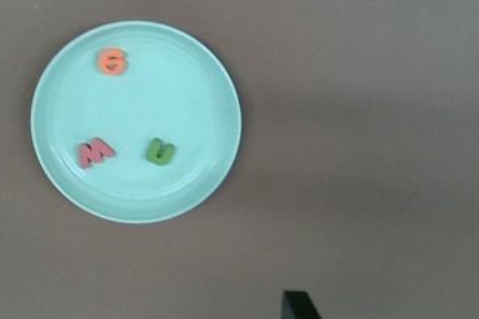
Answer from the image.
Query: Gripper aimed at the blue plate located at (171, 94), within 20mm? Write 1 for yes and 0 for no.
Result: 0
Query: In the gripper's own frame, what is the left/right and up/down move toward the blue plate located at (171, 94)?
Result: The gripper should go 0.5in to the right and 1.8in up.
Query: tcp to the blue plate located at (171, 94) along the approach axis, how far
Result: Close to 12.9in.
